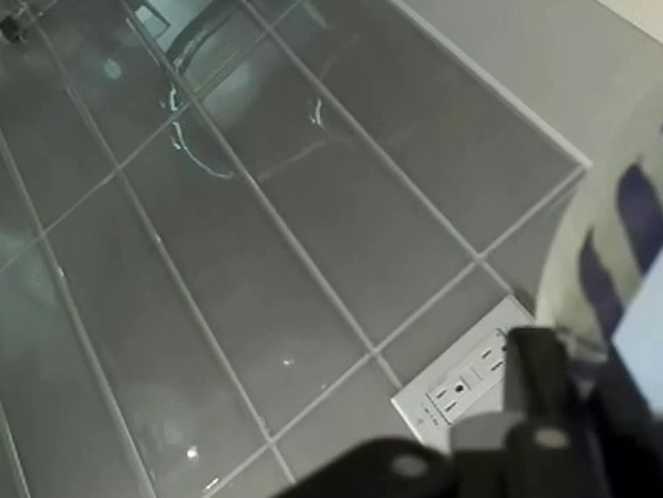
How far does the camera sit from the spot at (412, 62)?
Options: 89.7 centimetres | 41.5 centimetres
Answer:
89.7 centimetres
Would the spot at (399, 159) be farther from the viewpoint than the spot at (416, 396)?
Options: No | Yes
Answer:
Yes
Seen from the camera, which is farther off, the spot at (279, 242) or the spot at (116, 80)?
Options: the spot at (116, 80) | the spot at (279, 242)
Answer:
the spot at (116, 80)
